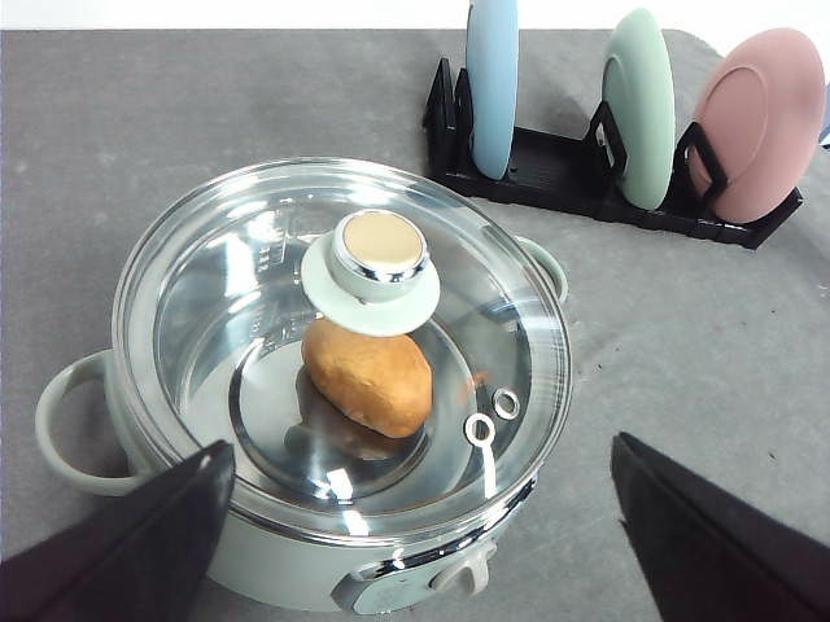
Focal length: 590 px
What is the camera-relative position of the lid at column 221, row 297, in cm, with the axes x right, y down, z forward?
(-13.1, -0.8, 36.7)
